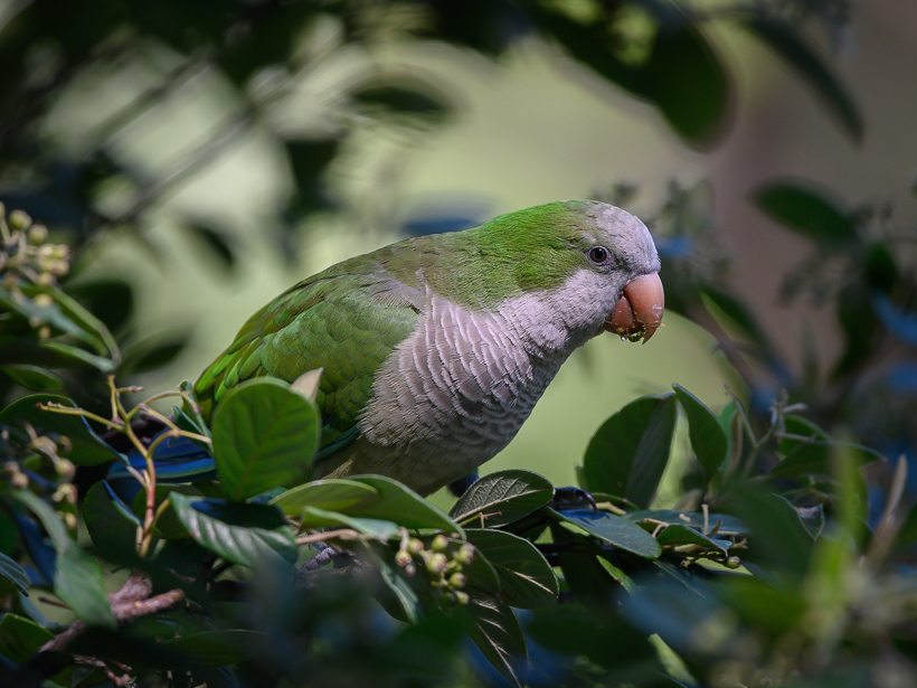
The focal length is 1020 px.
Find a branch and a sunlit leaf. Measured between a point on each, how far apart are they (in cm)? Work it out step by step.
Branch: at (122, 609), depth ≈ 29.8 cm
Sunlit leaf: at (517, 568), depth ≈ 31.6 cm
Difference in the image plane ≈ 11.5 cm
Depth difference = 31.6 − 29.8 = 1.8 cm
Total distance = √(difference in the image plane² + depth difference²) = √(11.5² + 1.8²) = 11.6 cm
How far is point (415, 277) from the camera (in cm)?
45.4
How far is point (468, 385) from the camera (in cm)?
42.5
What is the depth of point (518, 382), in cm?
44.1
